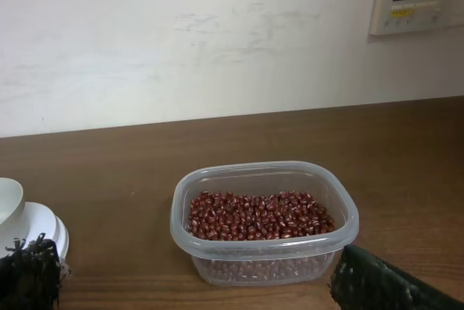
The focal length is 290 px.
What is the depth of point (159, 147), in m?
0.530
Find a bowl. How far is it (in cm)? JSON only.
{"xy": [276, 262], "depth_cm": 23.7}
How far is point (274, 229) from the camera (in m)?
0.258
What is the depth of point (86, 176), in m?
0.465
